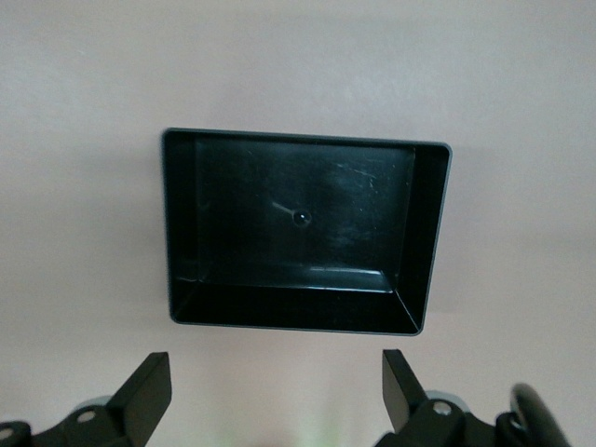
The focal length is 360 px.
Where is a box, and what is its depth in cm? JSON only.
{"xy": [299, 232], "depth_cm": 52.8}
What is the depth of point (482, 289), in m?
0.546
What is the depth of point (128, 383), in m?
0.122
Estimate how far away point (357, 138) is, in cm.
46.1
